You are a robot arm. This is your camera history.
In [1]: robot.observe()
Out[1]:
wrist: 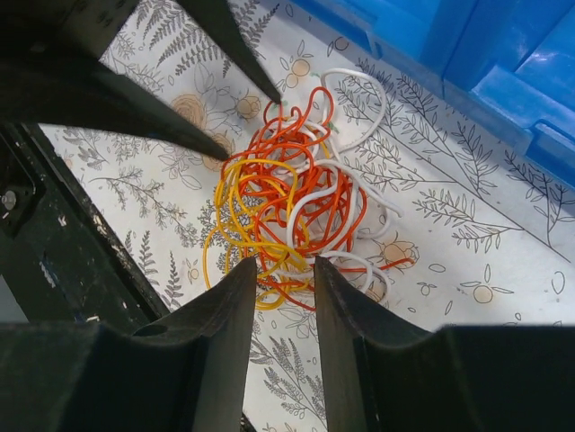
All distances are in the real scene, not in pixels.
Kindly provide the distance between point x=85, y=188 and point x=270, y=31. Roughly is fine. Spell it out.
Eight inches.
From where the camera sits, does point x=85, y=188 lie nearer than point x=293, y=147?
Nope.
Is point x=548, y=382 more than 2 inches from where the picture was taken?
Nope.
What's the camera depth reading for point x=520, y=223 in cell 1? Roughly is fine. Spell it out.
Seven inches.
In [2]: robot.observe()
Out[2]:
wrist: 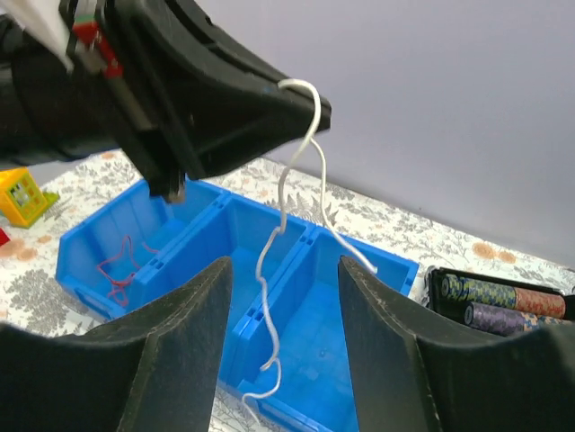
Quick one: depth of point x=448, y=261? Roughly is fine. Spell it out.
Twenty-four inches.
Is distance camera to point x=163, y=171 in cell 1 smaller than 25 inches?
Yep.
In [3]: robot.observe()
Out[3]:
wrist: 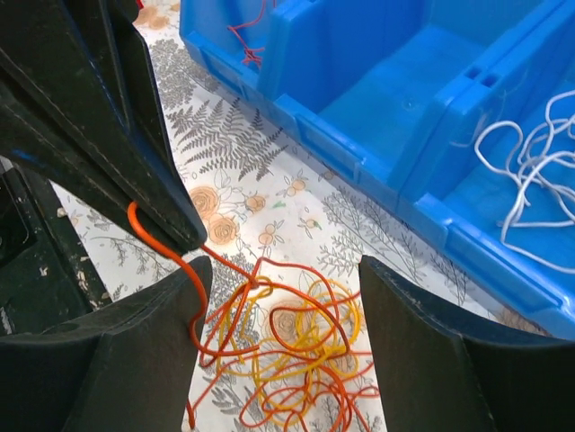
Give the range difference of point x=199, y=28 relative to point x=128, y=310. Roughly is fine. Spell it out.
Twelve inches.
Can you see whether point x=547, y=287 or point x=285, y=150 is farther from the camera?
Point x=285, y=150.
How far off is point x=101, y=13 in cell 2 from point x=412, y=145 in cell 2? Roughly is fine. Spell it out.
Twenty-four inches.
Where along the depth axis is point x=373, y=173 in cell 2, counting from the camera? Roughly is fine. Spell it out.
Twenty-eight inches.
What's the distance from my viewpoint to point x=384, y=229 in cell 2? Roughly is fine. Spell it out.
Twenty-seven inches.
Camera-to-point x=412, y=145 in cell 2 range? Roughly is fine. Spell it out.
Twenty-five inches.
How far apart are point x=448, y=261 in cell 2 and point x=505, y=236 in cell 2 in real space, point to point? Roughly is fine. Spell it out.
Five inches.
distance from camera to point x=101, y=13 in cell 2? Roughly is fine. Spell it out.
Four inches.
